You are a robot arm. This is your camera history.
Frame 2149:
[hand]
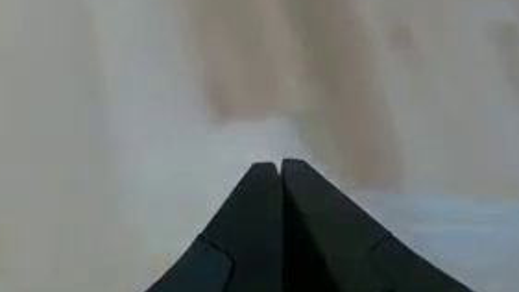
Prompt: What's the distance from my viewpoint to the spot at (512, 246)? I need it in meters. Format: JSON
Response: {"estimate_m": 0.282}

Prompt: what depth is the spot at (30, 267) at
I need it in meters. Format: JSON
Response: {"estimate_m": 0.225}

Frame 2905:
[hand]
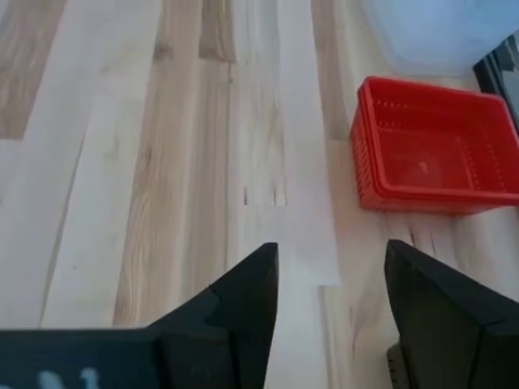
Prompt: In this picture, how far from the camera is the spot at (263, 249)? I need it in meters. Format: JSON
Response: {"estimate_m": 0.099}

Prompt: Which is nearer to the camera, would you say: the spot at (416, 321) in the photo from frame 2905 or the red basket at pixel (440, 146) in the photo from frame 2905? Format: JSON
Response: {"estimate": "spot at (416, 321) in the photo from frame 2905"}

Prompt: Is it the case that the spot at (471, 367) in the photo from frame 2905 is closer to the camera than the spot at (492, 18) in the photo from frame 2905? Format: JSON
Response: {"estimate": true}

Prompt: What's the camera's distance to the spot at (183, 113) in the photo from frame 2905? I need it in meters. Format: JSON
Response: {"estimate_m": 0.346}

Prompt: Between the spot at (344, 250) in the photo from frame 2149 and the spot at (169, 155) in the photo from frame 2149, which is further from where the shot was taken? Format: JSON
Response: {"estimate": "spot at (169, 155) in the photo from frame 2149"}

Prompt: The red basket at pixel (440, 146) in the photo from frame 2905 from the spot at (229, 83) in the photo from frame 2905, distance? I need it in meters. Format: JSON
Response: {"estimate_m": 0.234}

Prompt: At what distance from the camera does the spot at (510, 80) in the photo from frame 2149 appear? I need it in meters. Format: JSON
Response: {"estimate_m": 0.306}

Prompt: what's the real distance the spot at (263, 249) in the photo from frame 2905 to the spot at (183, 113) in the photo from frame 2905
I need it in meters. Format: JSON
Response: {"estimate_m": 0.273}

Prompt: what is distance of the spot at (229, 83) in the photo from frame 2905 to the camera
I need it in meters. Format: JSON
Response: {"estimate_m": 0.373}

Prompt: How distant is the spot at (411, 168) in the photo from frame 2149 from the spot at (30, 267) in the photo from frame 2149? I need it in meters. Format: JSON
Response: {"estimate_m": 0.167}

